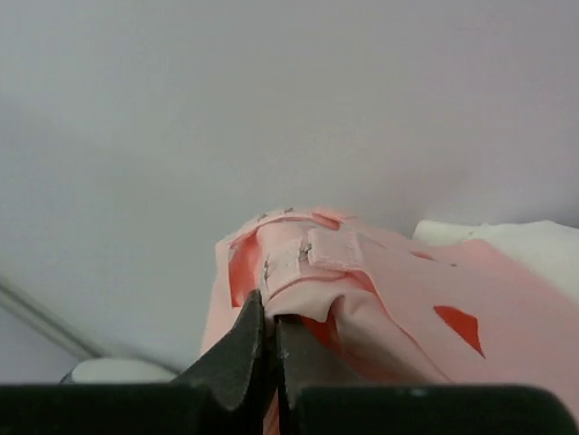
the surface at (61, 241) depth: 44.7 cm
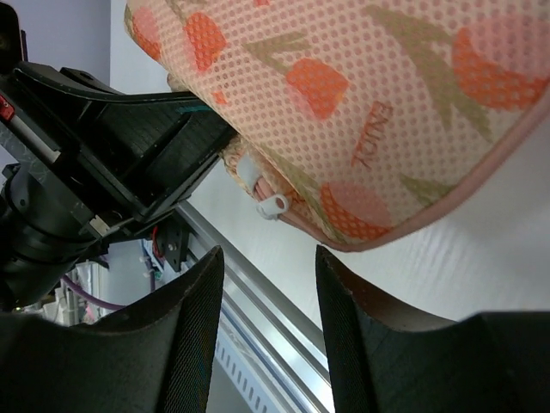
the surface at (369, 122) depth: 11.1 cm
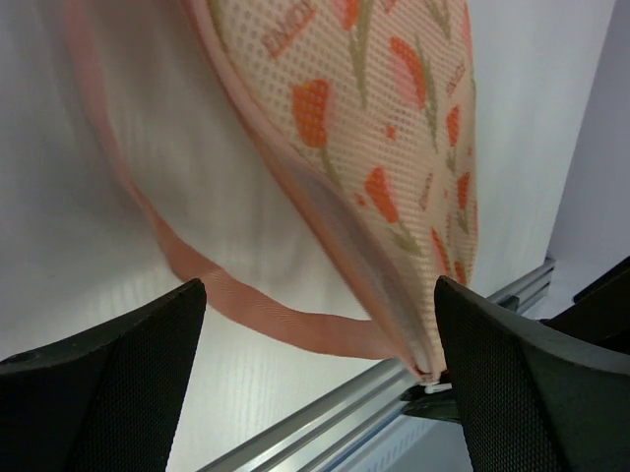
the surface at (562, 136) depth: 52.6 cm
